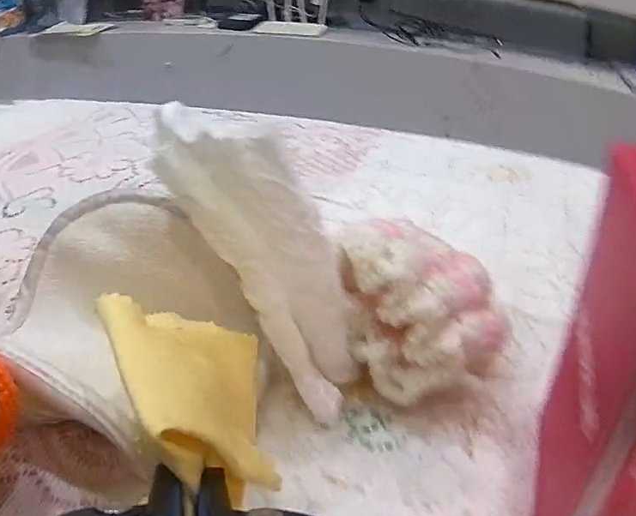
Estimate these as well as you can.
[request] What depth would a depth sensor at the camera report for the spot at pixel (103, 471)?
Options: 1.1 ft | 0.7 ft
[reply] 0.7 ft
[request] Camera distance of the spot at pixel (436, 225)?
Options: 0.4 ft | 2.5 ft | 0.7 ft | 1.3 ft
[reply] 1.3 ft
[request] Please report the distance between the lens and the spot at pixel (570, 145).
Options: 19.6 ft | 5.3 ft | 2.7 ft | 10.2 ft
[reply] 5.3 ft
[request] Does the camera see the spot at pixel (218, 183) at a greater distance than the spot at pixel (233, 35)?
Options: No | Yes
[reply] No
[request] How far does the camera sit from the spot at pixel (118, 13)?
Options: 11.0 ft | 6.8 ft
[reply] 6.8 ft
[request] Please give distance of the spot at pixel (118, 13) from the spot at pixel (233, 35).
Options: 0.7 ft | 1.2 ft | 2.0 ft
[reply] 2.0 ft
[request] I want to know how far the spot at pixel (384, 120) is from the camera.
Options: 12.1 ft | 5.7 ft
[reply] 5.7 ft
